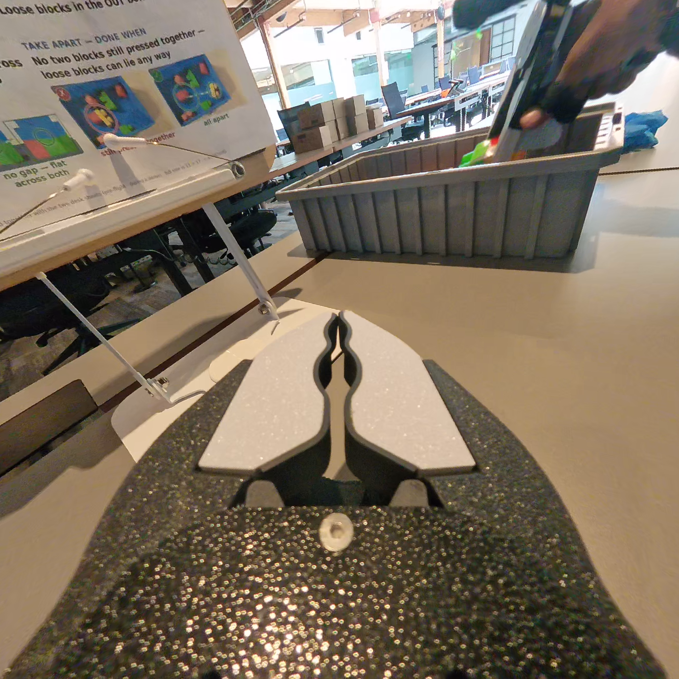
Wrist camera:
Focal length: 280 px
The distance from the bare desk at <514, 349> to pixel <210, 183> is 285 millimetres.
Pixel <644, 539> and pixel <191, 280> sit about 3286 millimetres from each other.
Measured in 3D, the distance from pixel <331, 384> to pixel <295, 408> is 167 millimetres.
